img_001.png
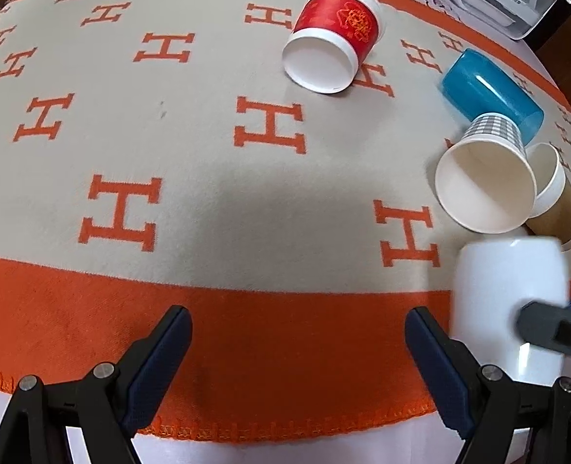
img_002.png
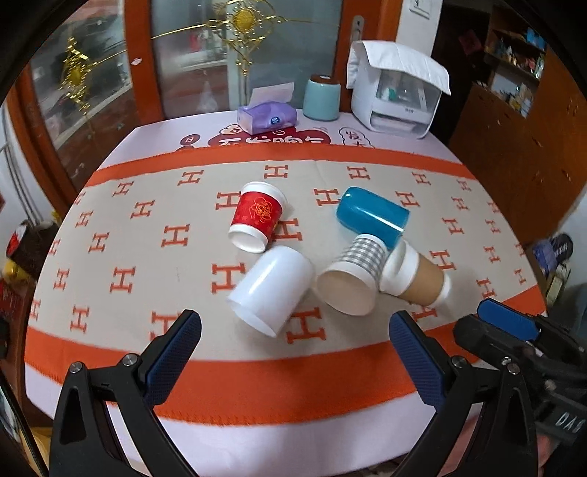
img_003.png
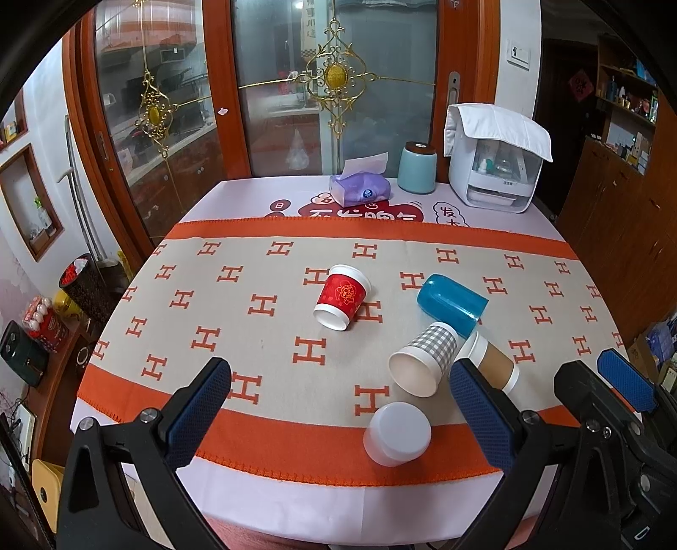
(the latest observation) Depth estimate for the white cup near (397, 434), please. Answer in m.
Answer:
0.202
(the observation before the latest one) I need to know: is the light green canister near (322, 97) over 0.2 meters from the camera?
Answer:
Yep
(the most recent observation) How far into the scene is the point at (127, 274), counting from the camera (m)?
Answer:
1.130
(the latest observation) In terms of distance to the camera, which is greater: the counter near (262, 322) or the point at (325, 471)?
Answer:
counter near (262, 322)
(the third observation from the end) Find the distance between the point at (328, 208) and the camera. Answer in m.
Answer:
0.172
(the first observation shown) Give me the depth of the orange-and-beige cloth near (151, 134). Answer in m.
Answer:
0.165
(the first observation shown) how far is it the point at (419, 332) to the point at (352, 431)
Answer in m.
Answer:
0.081
